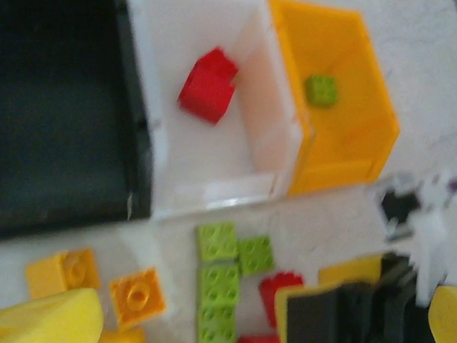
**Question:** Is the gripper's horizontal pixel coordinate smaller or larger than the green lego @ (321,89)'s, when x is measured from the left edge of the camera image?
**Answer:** Smaller.

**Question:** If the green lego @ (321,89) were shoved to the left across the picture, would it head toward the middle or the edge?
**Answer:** The middle.

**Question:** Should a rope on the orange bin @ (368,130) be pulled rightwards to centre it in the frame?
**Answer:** No.

